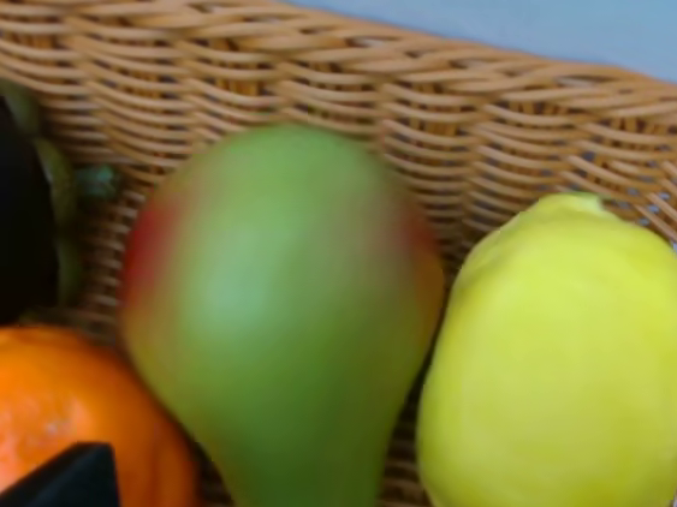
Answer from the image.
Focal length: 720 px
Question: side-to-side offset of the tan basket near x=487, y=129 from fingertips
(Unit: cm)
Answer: About 2.0 cm to the right.

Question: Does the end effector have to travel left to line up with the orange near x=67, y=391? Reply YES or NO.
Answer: YES

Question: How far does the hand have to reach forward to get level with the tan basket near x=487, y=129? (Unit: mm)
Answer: 74 mm in the pointing direction.

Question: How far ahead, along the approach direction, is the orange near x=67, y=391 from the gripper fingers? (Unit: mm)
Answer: Looks like 26 mm.

